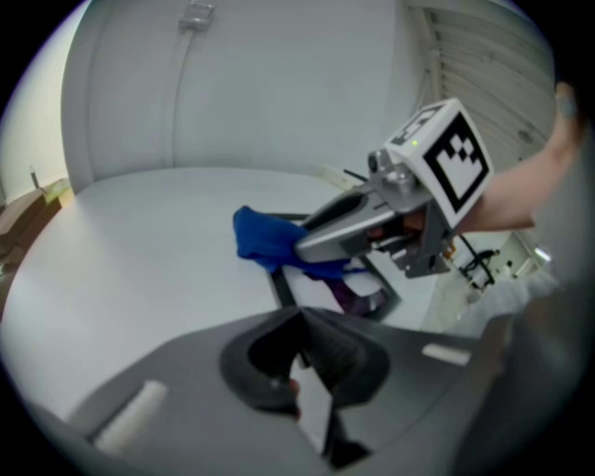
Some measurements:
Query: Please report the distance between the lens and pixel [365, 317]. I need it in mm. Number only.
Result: 132
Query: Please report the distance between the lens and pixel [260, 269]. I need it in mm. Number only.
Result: 147
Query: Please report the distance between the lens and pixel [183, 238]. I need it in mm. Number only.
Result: 144
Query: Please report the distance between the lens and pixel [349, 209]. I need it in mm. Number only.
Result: 157
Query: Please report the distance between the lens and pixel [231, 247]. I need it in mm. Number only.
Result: 158
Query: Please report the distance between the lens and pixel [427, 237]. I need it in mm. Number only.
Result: 81
